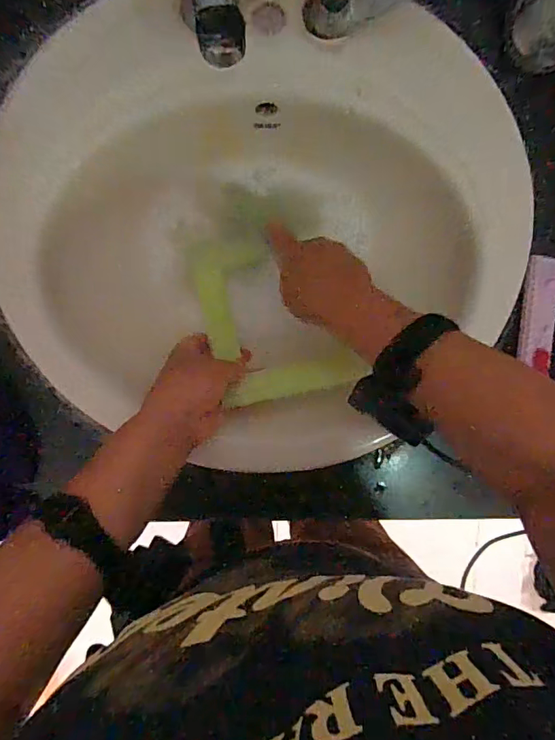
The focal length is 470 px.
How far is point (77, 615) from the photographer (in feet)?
1.022

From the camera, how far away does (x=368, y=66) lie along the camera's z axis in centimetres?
41.5

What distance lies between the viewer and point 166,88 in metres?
0.426

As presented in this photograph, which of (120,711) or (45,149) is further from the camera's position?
(45,149)

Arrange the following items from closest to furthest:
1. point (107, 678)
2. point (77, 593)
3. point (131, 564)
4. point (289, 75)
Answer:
point (107, 678) → point (77, 593) → point (131, 564) → point (289, 75)

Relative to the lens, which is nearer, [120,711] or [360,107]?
[120,711]

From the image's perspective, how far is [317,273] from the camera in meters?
0.446

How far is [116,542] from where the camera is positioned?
34.1cm

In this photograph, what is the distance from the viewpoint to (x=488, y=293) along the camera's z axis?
1.505ft

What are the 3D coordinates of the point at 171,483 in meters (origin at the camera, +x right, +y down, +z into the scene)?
(-0.087, 0.093, 0.383)

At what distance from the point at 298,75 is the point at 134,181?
0.186 m

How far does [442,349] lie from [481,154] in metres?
0.220

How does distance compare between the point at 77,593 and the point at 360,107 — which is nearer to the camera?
the point at 77,593

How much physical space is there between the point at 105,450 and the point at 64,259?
7.97 inches

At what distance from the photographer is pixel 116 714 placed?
7.23 inches

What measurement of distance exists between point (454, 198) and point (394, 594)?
366 mm

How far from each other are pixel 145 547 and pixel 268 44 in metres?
0.443

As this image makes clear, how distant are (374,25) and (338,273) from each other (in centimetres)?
21.0

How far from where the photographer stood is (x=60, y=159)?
40.8 cm

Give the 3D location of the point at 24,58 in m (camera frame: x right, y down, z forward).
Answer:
(-0.212, -0.261, 0.385)

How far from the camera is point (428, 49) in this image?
0.406m

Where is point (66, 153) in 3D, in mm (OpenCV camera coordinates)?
(-187, -192, 408)

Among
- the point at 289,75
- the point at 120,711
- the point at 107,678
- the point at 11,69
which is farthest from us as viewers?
the point at 289,75
